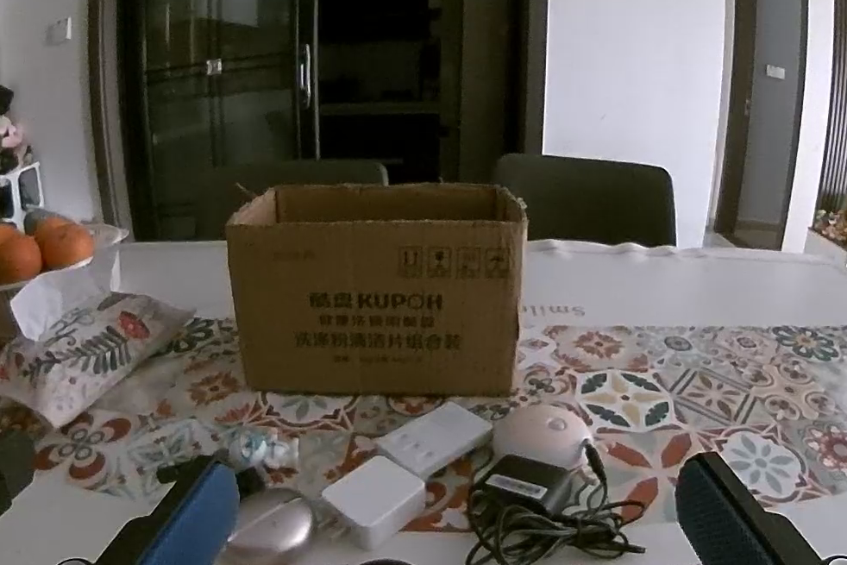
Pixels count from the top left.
- Pulling the silver oval case near (272, 528) toward the side edge of the photo it's closest to: left or right?
- left
- If the image were mirrored left to right before planning, on which side, left or right, would the silver oval case near (272, 528) appear?
- right
